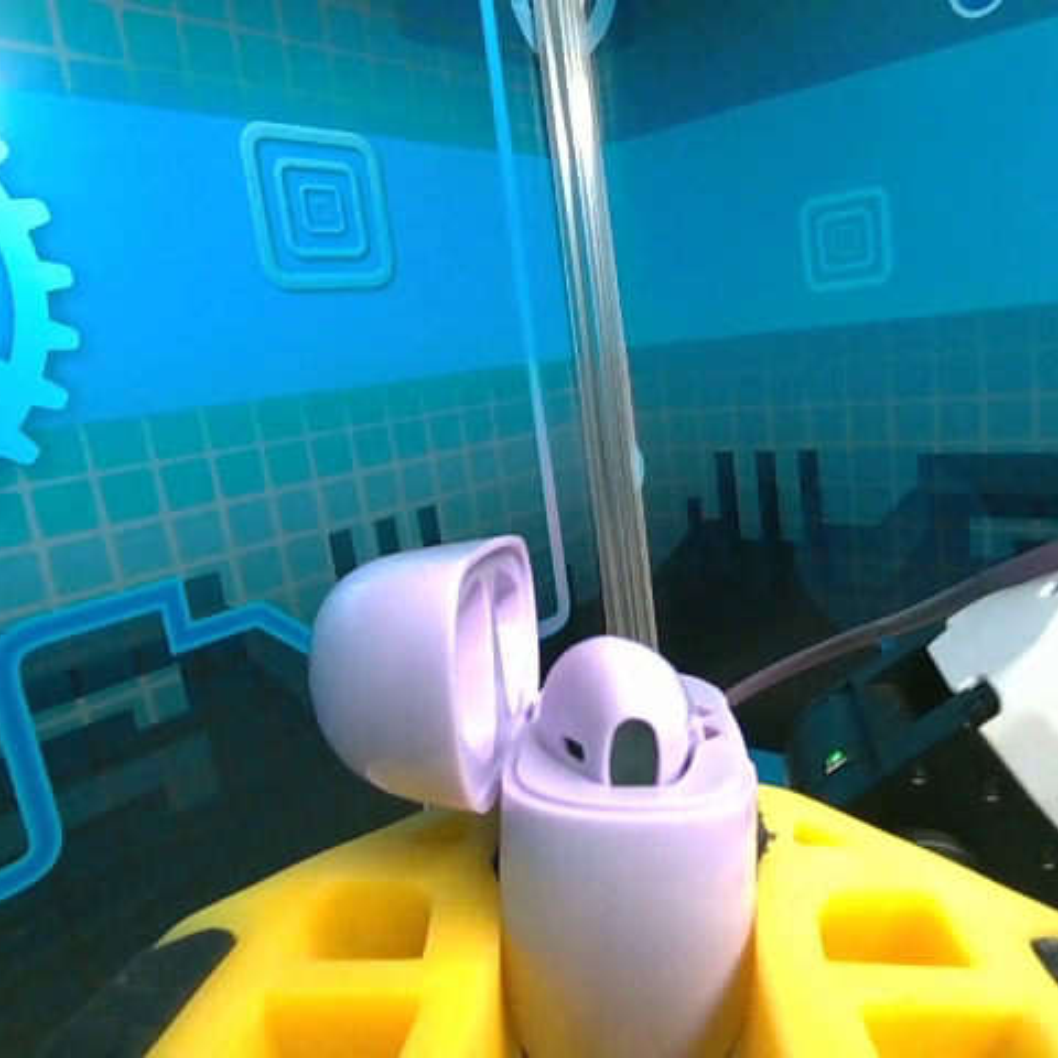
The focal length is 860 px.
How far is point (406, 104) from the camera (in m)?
0.689
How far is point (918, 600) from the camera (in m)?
0.732
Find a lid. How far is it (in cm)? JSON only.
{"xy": [424, 660], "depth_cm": 6.4}
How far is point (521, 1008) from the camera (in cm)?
6.2
